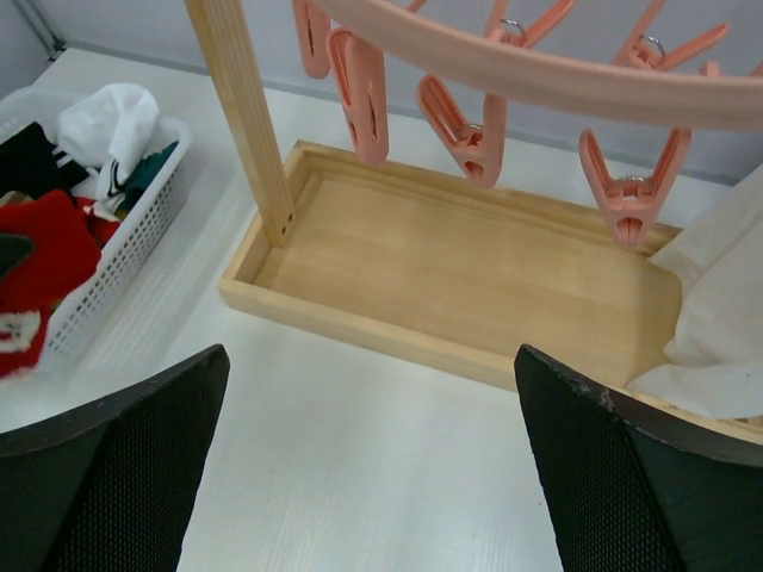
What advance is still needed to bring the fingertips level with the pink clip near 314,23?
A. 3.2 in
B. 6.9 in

B

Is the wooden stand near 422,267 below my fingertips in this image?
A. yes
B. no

B

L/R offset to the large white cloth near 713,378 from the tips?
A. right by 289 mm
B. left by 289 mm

A

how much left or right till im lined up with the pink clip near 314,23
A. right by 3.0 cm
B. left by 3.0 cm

B

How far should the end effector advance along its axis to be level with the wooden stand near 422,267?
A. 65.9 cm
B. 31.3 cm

B

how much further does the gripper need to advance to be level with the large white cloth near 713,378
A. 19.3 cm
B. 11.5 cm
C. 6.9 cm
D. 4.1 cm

B

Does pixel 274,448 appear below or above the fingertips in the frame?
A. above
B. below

B

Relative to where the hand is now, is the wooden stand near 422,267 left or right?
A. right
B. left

A

